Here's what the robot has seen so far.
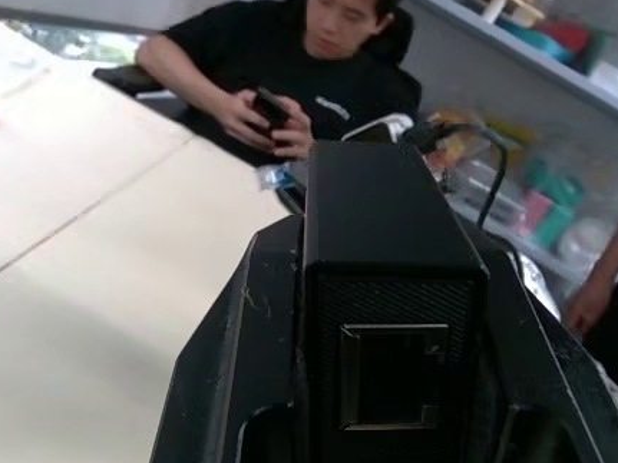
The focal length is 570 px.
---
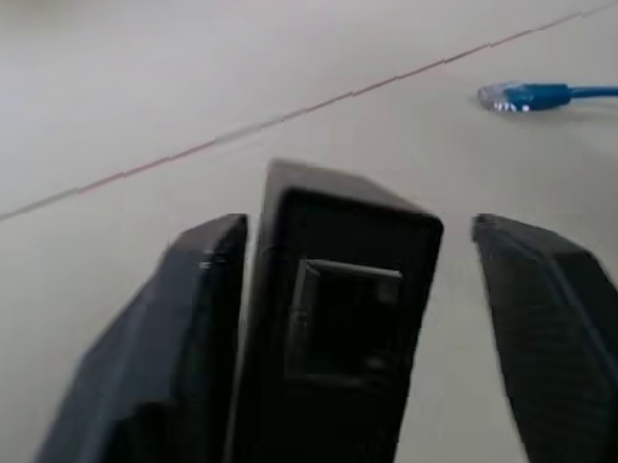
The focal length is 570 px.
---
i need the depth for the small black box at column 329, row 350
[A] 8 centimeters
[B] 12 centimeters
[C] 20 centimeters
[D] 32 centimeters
[A]
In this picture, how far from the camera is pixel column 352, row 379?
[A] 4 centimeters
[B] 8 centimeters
[B]
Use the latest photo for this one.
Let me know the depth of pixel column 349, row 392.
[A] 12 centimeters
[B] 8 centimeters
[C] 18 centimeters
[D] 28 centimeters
[B]
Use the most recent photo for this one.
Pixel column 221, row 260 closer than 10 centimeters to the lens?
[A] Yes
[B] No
[A]
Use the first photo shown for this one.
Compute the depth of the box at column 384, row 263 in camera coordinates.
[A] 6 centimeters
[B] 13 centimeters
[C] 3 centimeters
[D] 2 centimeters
[A]
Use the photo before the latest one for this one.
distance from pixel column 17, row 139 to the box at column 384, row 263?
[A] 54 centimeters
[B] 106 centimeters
[A]
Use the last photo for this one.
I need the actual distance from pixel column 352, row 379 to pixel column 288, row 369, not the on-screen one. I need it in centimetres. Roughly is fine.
1 centimeter
